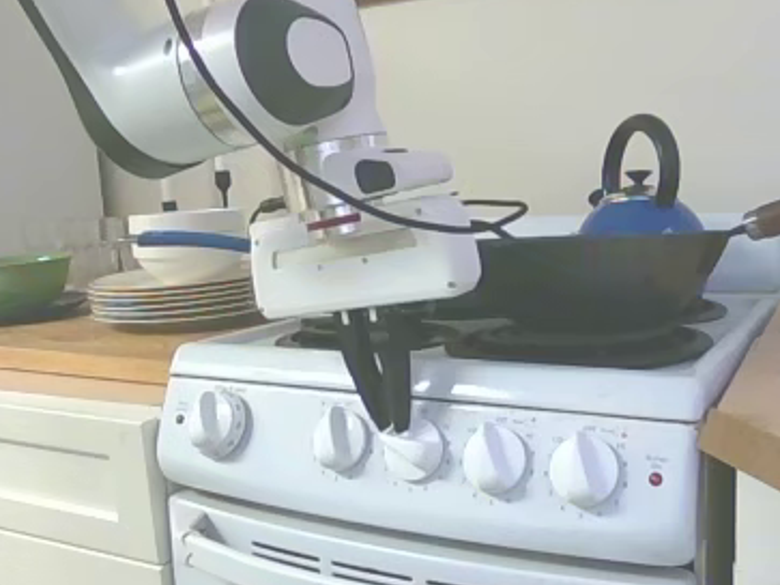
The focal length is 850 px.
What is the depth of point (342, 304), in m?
0.649
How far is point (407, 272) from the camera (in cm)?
61.0
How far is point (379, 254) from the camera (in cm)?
62.1
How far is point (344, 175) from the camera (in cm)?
60.1
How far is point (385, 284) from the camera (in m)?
0.623
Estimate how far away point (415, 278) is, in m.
0.607
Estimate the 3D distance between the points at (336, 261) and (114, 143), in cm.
17.6
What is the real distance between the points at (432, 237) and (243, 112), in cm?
15.1
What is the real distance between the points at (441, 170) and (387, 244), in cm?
6.6
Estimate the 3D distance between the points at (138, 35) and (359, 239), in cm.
20.4
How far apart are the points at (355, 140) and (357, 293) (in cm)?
11.3
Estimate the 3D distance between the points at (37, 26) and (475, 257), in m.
0.322
